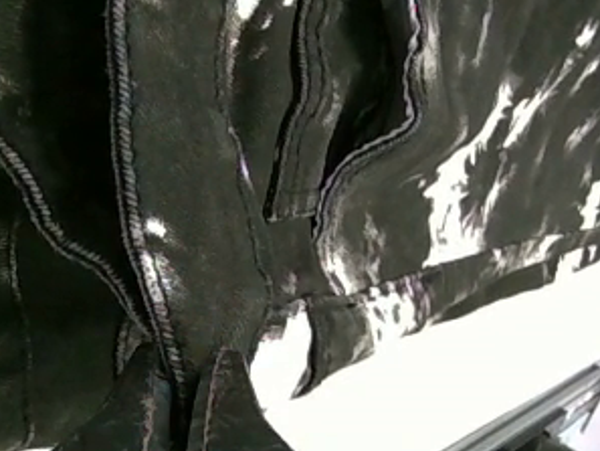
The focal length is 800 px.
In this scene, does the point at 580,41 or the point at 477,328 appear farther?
the point at 477,328

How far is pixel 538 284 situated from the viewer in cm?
60.3

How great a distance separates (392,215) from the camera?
310 millimetres

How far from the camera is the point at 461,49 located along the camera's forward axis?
11.33 inches

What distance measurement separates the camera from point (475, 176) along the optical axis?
0.365 m

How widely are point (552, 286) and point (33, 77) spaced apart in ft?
1.840

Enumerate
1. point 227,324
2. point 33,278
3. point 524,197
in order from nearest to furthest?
1. point 227,324
2. point 33,278
3. point 524,197

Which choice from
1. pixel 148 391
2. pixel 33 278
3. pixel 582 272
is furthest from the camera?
pixel 582 272

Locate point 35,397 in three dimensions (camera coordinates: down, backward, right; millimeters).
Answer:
(45, -199, -69)

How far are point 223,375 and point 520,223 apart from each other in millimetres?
361

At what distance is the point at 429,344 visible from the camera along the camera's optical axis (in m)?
0.475

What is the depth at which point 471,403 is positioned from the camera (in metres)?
0.616

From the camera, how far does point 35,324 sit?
0.637 ft

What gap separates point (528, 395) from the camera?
0.771 metres

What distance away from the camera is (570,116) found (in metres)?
0.440

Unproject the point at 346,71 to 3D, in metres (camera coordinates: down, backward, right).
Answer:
(-0.046, -0.247, 0.014)

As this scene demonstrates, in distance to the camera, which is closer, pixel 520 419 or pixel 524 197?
pixel 524 197

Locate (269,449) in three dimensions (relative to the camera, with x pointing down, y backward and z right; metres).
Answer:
(0.026, -0.092, -0.004)

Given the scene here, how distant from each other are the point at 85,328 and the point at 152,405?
4.20 inches

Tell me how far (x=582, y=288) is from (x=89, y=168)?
66.4 centimetres

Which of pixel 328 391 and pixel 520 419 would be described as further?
pixel 520 419

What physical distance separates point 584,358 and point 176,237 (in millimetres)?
863
